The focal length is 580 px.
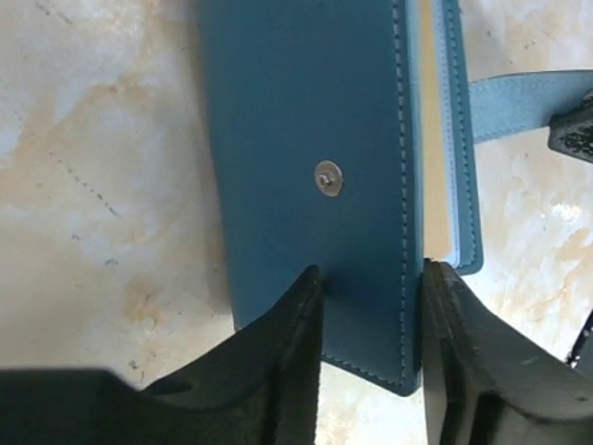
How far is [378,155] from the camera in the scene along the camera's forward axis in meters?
0.129

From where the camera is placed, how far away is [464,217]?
7.27 inches

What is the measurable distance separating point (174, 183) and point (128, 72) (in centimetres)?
3.3

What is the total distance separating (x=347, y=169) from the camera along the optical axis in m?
0.136

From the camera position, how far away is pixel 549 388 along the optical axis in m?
0.076

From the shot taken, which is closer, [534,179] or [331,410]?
[331,410]

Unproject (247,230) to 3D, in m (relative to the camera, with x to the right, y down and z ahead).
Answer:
(-0.013, 0.002, 0.169)

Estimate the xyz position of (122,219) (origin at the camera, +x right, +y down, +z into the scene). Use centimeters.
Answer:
(-4.8, -0.1, 17.0)

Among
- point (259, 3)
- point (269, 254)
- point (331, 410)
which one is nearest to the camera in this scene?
point (259, 3)

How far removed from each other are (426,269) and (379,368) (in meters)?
0.027

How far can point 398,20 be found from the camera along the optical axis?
4.58 inches

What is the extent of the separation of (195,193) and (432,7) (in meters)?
0.090

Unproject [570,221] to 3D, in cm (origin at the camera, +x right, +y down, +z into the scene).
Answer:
(13.9, 0.0, 27.7)

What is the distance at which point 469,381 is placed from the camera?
8.0 centimetres

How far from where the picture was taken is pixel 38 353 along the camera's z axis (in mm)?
166

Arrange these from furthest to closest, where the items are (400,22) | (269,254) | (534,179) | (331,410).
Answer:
(534,179), (331,410), (269,254), (400,22)

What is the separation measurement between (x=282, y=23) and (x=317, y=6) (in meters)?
0.012

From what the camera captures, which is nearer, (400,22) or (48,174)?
(400,22)

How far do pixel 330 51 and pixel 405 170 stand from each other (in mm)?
33

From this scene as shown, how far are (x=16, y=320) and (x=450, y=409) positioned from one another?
11.9 cm

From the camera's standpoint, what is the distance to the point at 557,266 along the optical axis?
0.907 ft

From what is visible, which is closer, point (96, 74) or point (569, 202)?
point (96, 74)

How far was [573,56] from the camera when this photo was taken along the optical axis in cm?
25.8
